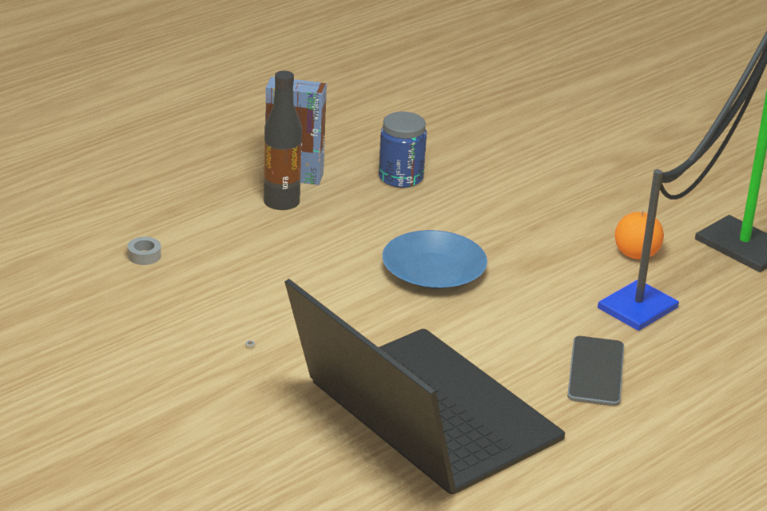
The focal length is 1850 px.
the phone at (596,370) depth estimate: 2.66 m
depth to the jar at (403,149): 3.03 m
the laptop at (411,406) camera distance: 2.36 m
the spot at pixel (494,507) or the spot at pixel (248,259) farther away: the spot at pixel (248,259)
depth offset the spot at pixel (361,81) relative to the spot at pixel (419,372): 0.77 m
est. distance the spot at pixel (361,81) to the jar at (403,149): 0.40 m
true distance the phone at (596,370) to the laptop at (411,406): 0.40 m
